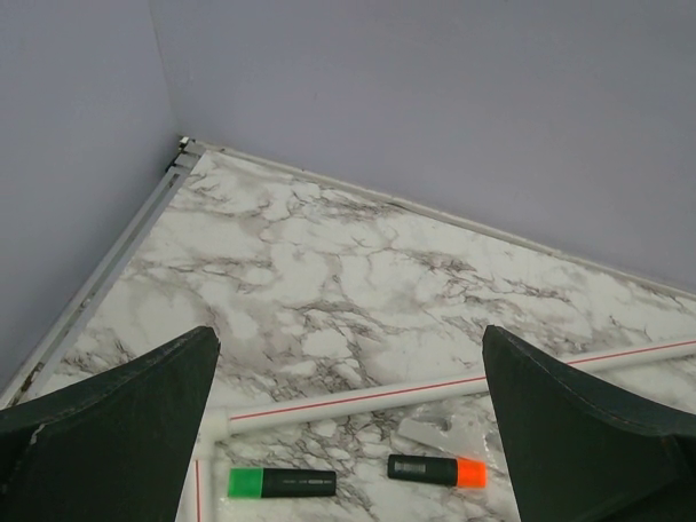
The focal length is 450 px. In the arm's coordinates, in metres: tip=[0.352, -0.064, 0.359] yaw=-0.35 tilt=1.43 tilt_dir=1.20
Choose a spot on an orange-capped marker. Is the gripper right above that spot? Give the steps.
Orange-capped marker: at (464, 474)
Spot straight below the gripper: (305, 482)
Offset right in the image ~ 0.164 m
Offset up in the image ~ 0.012 m
Image right, in the arm's axes = (cos(yaw), sin(yaw)) = (cos(-0.35), sin(-0.35)) = (0.939, -0.343)
Image up, in the arm's axes = (-sin(yaw), cos(yaw)) = (0.343, 0.939)
Move = offset right * image right + offset up * image up = 0.164 * (0.939, -0.343) + 0.012 * (0.343, 0.939) = (0.158, -0.045) m
Target = tip + move = (0.352, -0.064) + (0.158, -0.045) = (0.510, -0.109) m
Length of the move = sqrt(0.158**2 + (-0.045)**2) = 0.164 m
Lined up (within 0.02 m)? 0.164 >= 0.02, so no
